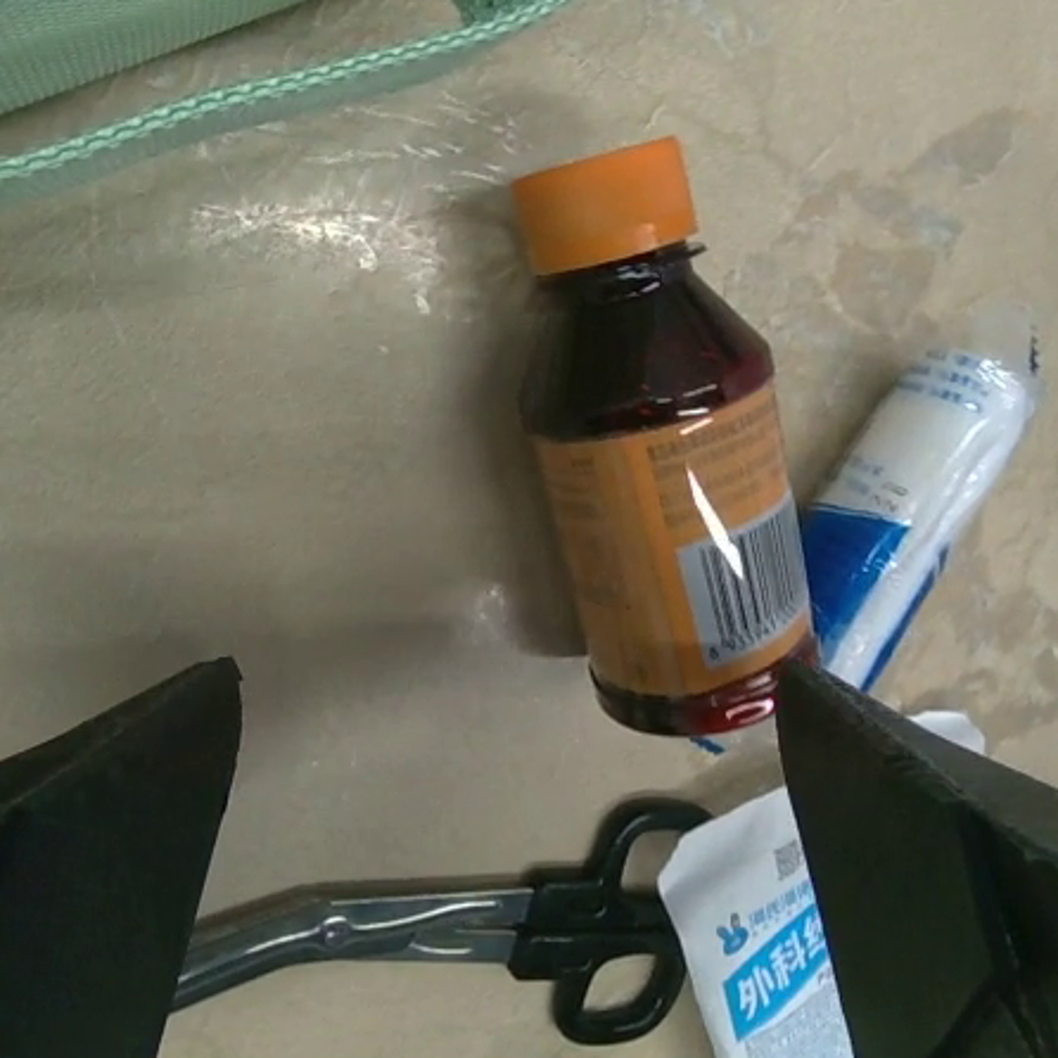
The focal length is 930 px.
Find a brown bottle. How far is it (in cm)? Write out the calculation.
Position in the image: (648, 406)
Edge pixels: (586, 159), (738, 728)
Span in the image = sqrt((738 - 586)^2 + (728 - 159)^2) = 589 px
Real span: about 9.8 cm
Depth = focal length * real span / span in the image = 930 * 9.8 / 589 = 15.5 cm
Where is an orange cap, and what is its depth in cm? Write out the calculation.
Position in the image: (613, 205)
Edge pixels: (524, 229), (689, 186)
Span in the image = sqrt((689 - 524)^2 + (229 - 186)^2) = 171 px
Real span: about 2.7 cm
Depth = focal length * real span / span in the image = 930 * 2.7 / 171 = 14.7 cm
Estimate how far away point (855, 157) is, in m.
0.199
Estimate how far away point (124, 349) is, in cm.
14.9
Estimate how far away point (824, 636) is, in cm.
18.9
